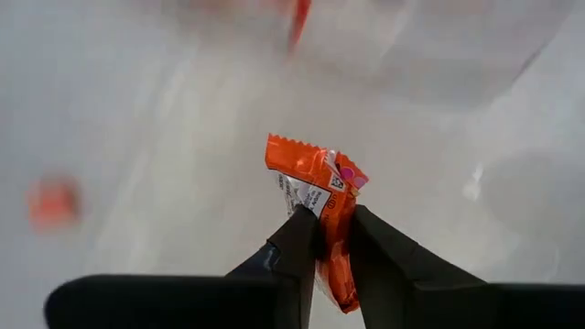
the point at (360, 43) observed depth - 8.0 inches.
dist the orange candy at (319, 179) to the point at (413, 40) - 6.5 inches.
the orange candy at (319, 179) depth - 3.6 inches.
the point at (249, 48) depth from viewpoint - 7.6 inches.
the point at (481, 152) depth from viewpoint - 8.9 inches.
